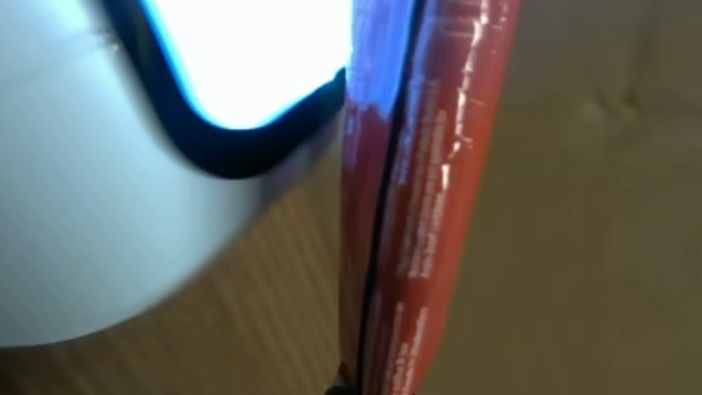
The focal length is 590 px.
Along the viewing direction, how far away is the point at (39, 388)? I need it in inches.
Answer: In camera coordinates, the point at (39, 388) has a depth of 4.9 inches.
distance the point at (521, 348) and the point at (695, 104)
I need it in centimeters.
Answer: Measured in 3D, the distance from the point at (521, 348) to the point at (695, 104) is 13.4 centimeters.
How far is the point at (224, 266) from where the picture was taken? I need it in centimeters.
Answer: From the viewpoint of this photo, the point at (224, 266) is 18.0 centimeters away.
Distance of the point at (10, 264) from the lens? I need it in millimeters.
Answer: The depth of the point at (10, 264) is 64 millimeters.
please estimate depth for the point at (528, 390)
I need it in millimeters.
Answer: Relative to the camera, the point at (528, 390) sits at a depth of 281 millimeters.
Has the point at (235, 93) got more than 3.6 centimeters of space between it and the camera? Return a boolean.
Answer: True
